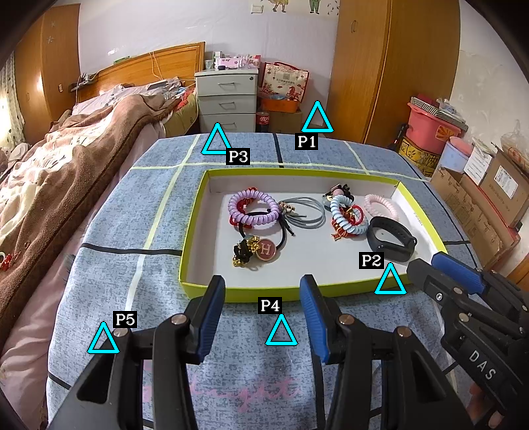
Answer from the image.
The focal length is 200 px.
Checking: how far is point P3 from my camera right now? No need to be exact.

The camera is 0.36 meters from point P3.

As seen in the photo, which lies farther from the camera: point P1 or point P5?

Point P1.

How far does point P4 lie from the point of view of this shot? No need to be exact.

Approximately 0.14 meters.

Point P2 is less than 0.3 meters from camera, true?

yes

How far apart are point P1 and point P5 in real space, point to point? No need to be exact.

About 1.94 meters, straight-line.

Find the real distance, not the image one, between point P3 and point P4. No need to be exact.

Roughly 0.35 meters in a straight line.

